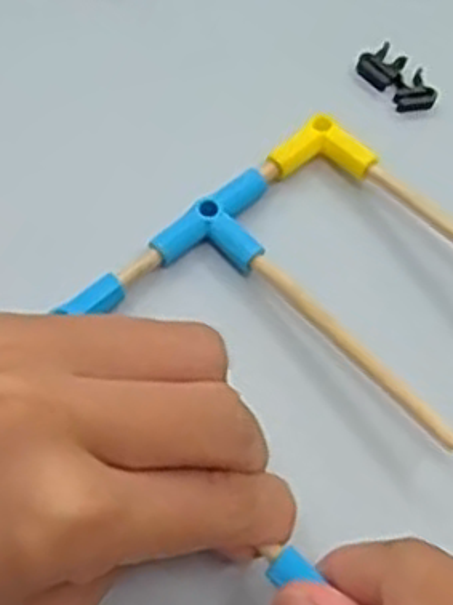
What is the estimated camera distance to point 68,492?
0.605ft

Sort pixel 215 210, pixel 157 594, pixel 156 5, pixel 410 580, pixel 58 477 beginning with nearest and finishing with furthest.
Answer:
pixel 58 477
pixel 410 580
pixel 157 594
pixel 215 210
pixel 156 5

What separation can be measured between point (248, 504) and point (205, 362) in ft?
0.107

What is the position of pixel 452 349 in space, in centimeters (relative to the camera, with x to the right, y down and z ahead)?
(6.5, 1.3, 28.7)

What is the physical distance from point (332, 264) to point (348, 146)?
0.038m

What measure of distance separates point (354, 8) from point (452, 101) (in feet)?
0.158

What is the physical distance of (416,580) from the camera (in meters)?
0.207

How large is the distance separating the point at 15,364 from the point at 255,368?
92mm

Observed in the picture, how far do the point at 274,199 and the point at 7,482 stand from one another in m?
0.141

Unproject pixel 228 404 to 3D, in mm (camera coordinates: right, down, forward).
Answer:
(0, 22, 215)

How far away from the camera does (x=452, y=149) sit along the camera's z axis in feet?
1.023

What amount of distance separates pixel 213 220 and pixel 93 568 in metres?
0.118

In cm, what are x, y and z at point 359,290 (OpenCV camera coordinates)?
(3.9, -0.4, 29.1)

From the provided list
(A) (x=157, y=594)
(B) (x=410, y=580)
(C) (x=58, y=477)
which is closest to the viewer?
(C) (x=58, y=477)

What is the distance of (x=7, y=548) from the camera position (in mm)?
186

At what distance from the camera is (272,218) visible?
294mm

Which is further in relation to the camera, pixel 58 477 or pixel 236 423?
pixel 236 423

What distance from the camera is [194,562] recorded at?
0.827 feet

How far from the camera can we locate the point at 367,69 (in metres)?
0.318

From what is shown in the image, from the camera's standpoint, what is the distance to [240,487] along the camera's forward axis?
0.726ft

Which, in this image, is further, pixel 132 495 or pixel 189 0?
pixel 189 0

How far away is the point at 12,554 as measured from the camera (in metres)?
0.186
